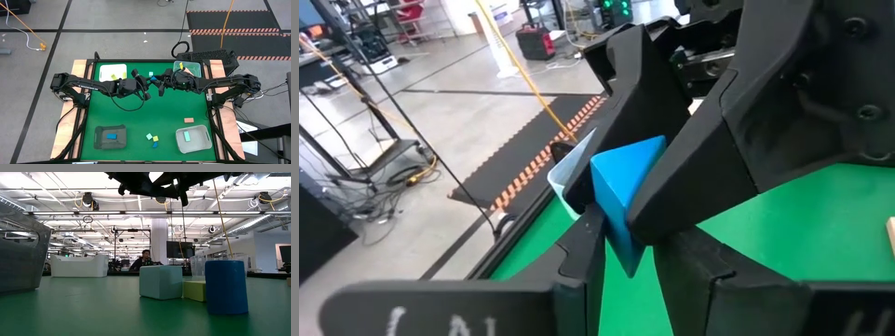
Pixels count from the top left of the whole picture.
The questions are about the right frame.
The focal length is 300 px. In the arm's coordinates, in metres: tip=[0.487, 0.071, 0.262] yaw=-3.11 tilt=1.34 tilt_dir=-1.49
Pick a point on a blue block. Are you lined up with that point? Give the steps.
Blue block: pixel (624, 190)
Going straight down, the gripper lands at: (626, 223)
Error right in the picture ≈ 0.002 m
Error up in the picture ≈ -0.011 m, after correcting for the viewing angle (in raw pixels, the point is above the landing spot)
Picture right, in the arm's axes = (cos(yaw), sin(yaw)) = (cos(-3.11), sin(-3.11)) = (-1.000, -0.032)
Picture up, in the arm's axes = (-sin(yaw), cos(yaw)) = (0.032, -1.000)
Move = error right * picture right + error up * picture up = 0.002 * (-1.000, -0.032) + (-0.011) * (0.032, -1.000) = (-0.002, 0.011) m
Target = tip + move = (0.487, 0.071) + (-0.002, 0.011) = (0.485, 0.082) m
Distance to move = sqrt((-0.002)^2 + 0.011^2) = 0.011 m
Lined up (within 0.02 m)? 0.011 < 0.02, so yes
